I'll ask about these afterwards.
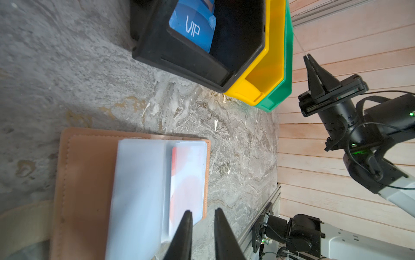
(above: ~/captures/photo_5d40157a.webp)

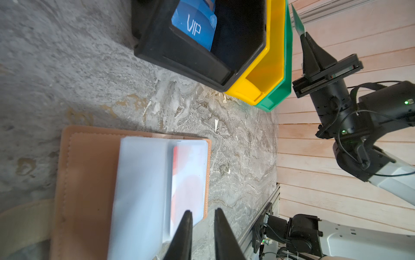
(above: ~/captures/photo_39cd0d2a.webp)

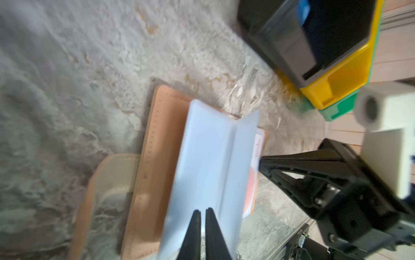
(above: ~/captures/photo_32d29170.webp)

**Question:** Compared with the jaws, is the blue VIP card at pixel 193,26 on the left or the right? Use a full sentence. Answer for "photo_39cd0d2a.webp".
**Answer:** To reach the blue VIP card at pixel 193,26, the hand has to go left.

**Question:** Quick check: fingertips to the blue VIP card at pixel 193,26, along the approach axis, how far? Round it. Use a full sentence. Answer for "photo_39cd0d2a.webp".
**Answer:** The forward offset of the blue VIP card at pixel 193,26 from the gripper's fingertips along the approach axis is 5 in.

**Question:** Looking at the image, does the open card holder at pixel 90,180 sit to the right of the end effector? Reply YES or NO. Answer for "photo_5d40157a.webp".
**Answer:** NO

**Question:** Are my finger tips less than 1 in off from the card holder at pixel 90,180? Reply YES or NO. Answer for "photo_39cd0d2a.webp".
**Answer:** NO

